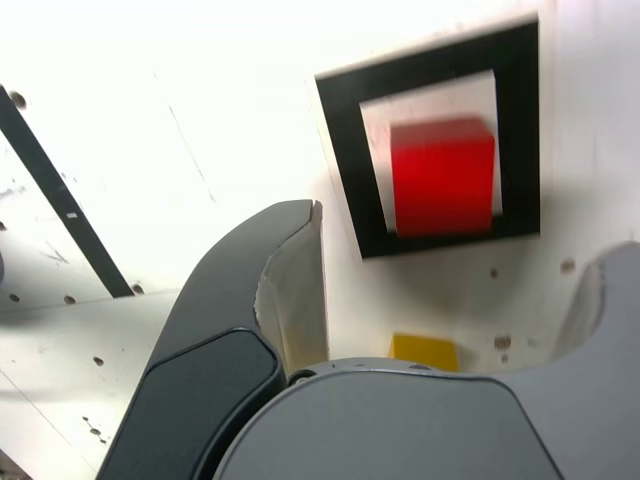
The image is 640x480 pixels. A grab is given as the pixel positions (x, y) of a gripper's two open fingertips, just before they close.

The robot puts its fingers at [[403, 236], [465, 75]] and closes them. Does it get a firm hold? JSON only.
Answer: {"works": true}

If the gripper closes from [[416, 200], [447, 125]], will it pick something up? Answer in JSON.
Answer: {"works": false, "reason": "too_narrow"}

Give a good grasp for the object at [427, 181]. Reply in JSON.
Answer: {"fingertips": [[369, 172], [505, 159]]}

